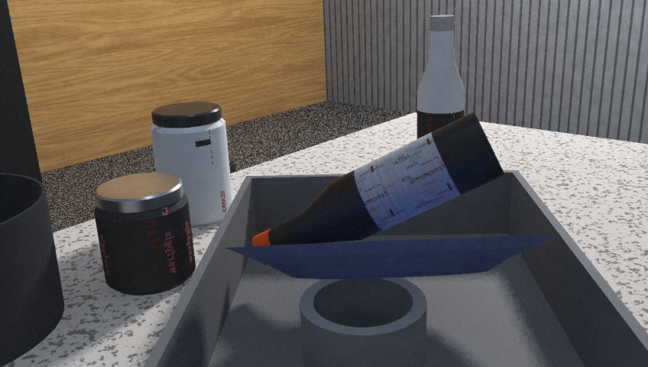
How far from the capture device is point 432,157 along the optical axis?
0.520 metres

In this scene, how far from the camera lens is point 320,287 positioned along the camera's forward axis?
49.9cm

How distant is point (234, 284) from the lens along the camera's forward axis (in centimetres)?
59.4

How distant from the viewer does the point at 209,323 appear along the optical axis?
0.495 meters

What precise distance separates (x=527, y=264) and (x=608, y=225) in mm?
159

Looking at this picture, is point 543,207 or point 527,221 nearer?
point 543,207

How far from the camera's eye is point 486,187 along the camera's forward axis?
0.686 meters

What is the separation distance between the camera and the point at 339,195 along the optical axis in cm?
54.4

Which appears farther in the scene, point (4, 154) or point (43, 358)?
point (4, 154)

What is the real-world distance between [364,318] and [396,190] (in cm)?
11.0

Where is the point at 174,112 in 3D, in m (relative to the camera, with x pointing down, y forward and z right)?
(-0.084, 0.737, -0.176)

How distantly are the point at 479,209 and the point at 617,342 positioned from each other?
29.9 centimetres

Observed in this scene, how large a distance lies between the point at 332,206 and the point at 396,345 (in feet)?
0.483

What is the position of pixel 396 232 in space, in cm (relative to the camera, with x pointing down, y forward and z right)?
(5.6, 70.9, 8.3)

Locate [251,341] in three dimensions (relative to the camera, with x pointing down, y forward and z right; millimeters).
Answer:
(130, 517, -60)

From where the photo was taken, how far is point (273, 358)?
0.492 m

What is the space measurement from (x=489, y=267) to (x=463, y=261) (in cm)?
4.3

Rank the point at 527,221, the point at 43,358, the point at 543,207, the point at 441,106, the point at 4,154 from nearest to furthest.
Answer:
the point at 43,358
the point at 543,207
the point at 527,221
the point at 441,106
the point at 4,154

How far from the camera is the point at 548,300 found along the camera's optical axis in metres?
0.556

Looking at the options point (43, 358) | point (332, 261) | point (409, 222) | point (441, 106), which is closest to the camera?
point (332, 261)

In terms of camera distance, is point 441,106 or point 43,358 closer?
point 43,358

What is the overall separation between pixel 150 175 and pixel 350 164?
41.2 centimetres

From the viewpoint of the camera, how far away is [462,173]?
516 mm
